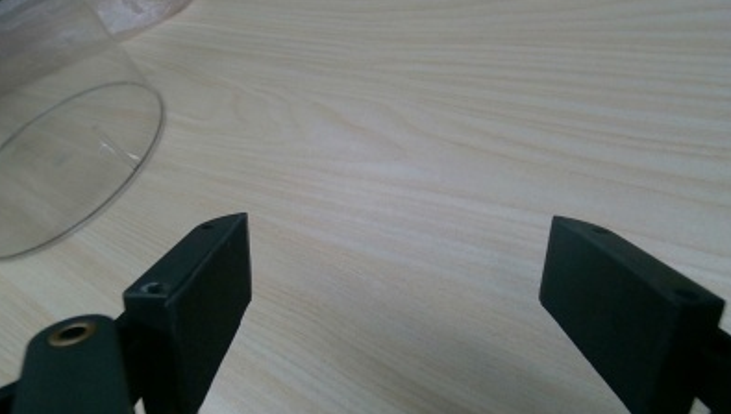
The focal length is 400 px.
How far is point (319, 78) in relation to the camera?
22.8 centimetres

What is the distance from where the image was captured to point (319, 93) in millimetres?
220

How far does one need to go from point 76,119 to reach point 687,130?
0.343 metres

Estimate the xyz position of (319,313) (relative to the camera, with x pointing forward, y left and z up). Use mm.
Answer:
(147, 17, -39)

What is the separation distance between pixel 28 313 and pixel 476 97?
0.763 feet

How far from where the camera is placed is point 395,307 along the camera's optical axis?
14.2 cm

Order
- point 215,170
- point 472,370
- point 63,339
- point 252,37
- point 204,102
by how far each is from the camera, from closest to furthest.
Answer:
point 63,339 < point 472,370 < point 215,170 < point 204,102 < point 252,37

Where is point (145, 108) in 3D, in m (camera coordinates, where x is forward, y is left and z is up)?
(0.257, 0.143, 0.064)

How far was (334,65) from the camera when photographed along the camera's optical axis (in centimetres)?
23.1

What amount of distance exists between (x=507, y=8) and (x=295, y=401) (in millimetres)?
219

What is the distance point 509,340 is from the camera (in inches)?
4.97

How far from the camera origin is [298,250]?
0.543ft

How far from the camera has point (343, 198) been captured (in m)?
0.175

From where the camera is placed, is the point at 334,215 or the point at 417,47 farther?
the point at 417,47

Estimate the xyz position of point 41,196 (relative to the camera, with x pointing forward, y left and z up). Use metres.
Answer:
(0.232, 0.192, 0.006)

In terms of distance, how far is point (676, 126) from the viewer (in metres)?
0.154

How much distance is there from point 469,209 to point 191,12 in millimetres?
292

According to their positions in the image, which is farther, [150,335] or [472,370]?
[472,370]

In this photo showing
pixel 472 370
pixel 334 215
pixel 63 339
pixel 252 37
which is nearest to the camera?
pixel 63 339

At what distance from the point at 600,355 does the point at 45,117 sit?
0.359 metres

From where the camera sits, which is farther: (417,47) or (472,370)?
(417,47)

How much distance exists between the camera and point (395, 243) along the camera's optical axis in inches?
6.15

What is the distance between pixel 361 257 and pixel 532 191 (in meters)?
0.070
